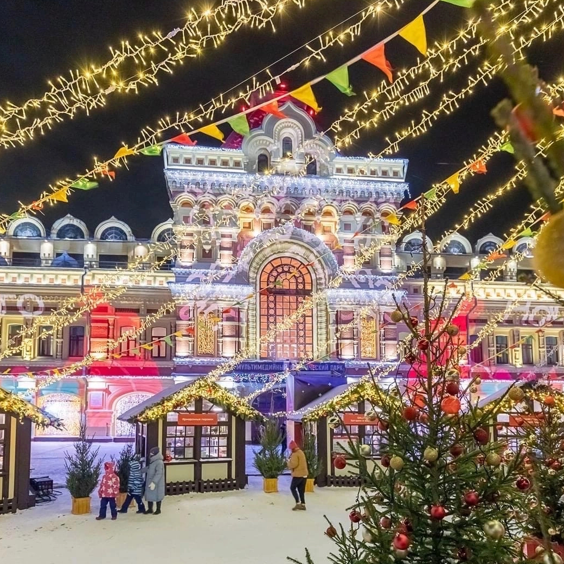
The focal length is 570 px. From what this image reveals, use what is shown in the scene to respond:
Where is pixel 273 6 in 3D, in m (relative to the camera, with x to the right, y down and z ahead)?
(-0.12, -3.61, 7.49)

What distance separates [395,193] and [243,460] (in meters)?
20.4

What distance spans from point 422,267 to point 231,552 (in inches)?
235

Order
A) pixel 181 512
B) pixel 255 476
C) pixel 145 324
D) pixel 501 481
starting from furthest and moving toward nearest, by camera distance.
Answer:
pixel 145 324 > pixel 255 476 > pixel 181 512 > pixel 501 481

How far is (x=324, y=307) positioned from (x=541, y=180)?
29.3 m

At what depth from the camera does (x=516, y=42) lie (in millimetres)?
8548

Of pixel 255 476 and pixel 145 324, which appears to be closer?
pixel 255 476

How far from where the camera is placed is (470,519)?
14.3ft

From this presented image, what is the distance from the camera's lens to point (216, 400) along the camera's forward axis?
15.5 m

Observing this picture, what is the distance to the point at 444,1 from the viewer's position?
22.1ft

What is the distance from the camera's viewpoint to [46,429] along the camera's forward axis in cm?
2911

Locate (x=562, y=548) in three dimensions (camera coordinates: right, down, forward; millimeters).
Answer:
(3202, 3041, 6492)

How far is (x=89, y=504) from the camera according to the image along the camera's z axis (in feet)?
41.6

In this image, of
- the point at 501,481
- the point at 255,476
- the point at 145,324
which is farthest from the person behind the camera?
the point at 145,324

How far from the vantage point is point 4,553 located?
30.0 ft

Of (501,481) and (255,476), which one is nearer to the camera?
(501,481)

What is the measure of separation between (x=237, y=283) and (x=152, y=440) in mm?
15284

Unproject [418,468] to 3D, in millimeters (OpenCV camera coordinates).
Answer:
(1098, 1504, 4576)

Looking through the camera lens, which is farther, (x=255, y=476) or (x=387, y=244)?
(x=387, y=244)

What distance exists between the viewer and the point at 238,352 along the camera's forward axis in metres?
29.1

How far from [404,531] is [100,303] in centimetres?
2873

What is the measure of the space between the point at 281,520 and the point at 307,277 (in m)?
20.1

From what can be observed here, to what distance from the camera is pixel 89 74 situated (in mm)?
7902
